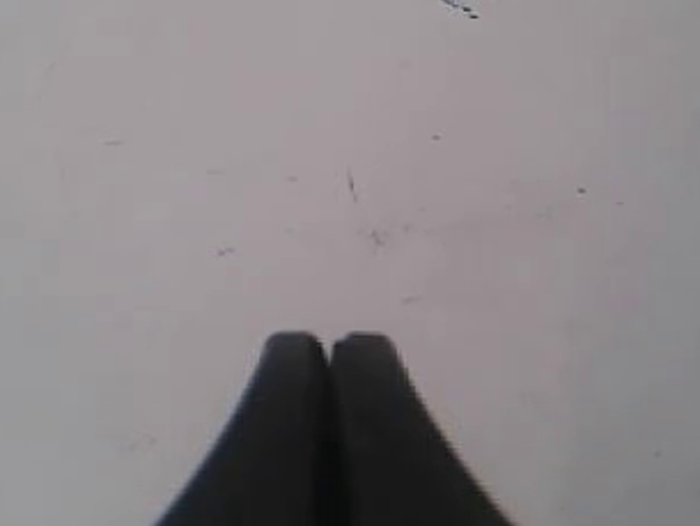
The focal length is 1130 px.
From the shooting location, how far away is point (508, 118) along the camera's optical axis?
0.284m

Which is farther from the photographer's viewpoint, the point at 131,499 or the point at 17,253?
the point at 17,253

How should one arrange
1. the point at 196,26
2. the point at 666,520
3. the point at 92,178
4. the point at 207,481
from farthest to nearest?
1. the point at 196,26
2. the point at 92,178
3. the point at 666,520
4. the point at 207,481

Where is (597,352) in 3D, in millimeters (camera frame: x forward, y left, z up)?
(246, -52, -18)

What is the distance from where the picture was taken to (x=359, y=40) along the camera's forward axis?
0.300 m

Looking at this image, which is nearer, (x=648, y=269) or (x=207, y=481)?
(x=207, y=481)

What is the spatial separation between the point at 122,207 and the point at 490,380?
0.095 m

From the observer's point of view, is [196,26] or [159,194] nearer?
[159,194]

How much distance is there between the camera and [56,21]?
0.307 metres

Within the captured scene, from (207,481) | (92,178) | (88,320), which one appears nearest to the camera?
(207,481)

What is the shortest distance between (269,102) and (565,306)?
9.2cm

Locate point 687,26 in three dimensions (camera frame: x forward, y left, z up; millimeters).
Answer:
(302, -91, 63)

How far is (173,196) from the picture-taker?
271 millimetres

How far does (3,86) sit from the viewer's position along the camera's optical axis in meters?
0.293

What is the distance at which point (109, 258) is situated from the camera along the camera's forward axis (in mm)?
261

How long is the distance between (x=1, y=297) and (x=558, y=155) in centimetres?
13.6

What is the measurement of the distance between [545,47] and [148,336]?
13.0 cm

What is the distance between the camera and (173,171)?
0.276 metres

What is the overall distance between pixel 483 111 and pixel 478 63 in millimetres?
17

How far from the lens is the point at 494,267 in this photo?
0.259m

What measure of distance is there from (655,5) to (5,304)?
0.187 m

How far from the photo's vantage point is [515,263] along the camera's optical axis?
25.9cm

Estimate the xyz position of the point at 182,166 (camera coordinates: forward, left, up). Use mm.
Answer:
(276, 41, 24)
